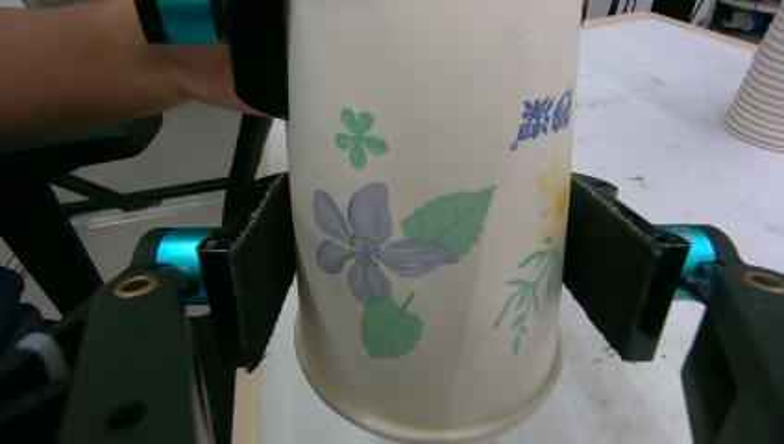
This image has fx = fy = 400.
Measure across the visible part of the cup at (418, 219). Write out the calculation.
Physical size ≈ 6.1 cm
Edges: (293, 217), (567, 222)
Size in the image = √((567 − 293)² + (222 − 217)²) = 274 px
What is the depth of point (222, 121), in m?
2.037
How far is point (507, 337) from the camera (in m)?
0.086
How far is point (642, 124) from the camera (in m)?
0.327
